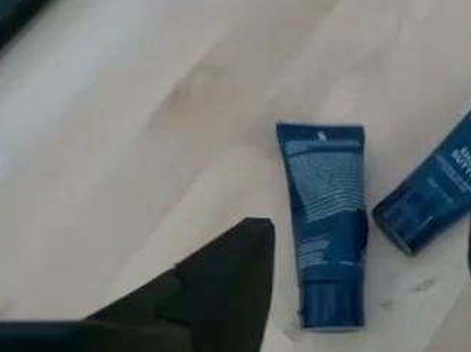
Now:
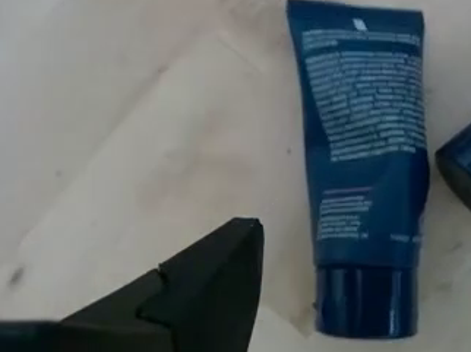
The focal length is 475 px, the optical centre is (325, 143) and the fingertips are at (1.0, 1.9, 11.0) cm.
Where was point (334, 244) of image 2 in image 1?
[309, 270]
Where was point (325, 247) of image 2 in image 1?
[304, 273]
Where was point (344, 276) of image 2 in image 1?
[316, 288]
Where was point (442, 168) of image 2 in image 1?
[377, 223]
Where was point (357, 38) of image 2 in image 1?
[320, 144]
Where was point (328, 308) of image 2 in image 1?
[307, 311]
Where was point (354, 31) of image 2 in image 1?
[318, 140]
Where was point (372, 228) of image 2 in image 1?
[330, 258]
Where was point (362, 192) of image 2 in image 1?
[324, 237]
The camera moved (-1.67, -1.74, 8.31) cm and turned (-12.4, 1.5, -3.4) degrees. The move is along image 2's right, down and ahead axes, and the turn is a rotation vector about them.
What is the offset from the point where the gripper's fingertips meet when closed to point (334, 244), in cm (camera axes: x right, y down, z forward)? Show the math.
In image 1: (309, 270)
Lens distortion: small
Without the rotation = (309, 270) rotated by (12.4, -1.5, 3.4) degrees = (293, 163)
Shift in y = 163 - 244 = -81 px
Pixels from centre = 163 - 143 = 20 px
Depth = (focal length × move down - pixels from centre × move ahead) / shift = (475 × (-1.74) - 20 × 8.31) / (-81) = (-826.5 - 166.2) / (-81) = -992.7 / (-81) = 12.3 cm
Right of the camera = (x - centre x) × depth / focal length = (334 - 325) × 12.3 / 475 = 0.2 cm
Down from the camera = (y - centre y) × depth / focal length = (244 - 143) × 12.3 / 475 = 2.6 cm
Offset = (right, down, depth) - fingertips = (0.2, 2.6, 12.3) - (1.0, 1.9, 11.0) = (-0.8, 0.7, 1.3) cm
Between the fingers? maybe
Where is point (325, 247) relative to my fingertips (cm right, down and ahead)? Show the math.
In image 1: (304, 273)
Lens distortion: small
Without the rotation = (304, 273) rotated by (12.4, -1.5, 3.4) degrees = (288, 166)
Shift in y = 166 - 247 = -81 px
Pixels from centre = 166 - 143 = 23 px
Depth = (focal length × move down - pixels from centre × move ahead) / shift = (475 × (-1.74) - 23 × 8.31) / (-81) = (-826.5 - 191.13) / (-81) = -1017.63 / (-81) = 12.6 cm
Right of the camera = (x - centre x) × depth / focal length = (325 - 325) × 12.6 / 475 = 0.0 cm
Down from the camera = (y - centre y) × depth / focal length = (247 - 143) × 12.6 / 475 = 2.8 cm
Offset = (right, down, depth) - fingertips = (0.0, 2.8, 12.6) - (1.0, 1.9, 11.0) = (-1.0, 0.9, 1.6) cm
Between the fingers? maybe
